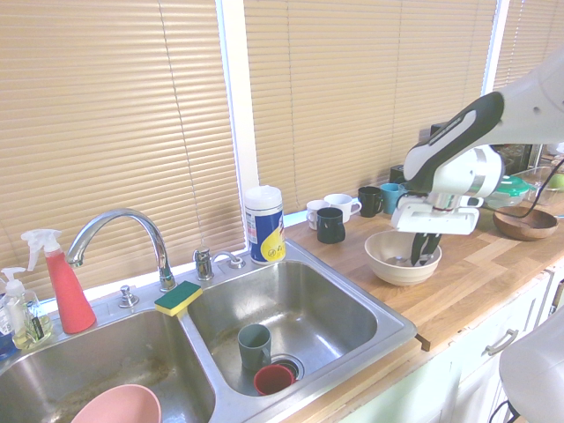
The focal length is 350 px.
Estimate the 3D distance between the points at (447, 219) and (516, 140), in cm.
33.4
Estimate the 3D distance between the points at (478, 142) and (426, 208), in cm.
27.7
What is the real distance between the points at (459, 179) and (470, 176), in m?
0.019
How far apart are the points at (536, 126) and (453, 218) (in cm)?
37.4
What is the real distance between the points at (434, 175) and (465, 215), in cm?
23.9
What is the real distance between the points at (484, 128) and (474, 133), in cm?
1.6
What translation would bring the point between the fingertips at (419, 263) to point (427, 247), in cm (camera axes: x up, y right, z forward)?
4.5, 0.9, -2.6
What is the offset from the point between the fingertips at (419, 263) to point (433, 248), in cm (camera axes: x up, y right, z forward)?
4.3, 2.0, -3.1
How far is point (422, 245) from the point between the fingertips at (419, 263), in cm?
6.3
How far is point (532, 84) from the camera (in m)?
0.455
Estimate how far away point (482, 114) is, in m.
0.505
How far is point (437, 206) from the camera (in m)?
0.783
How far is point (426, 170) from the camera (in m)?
0.632
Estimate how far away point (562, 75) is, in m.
0.412
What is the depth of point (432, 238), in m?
0.835
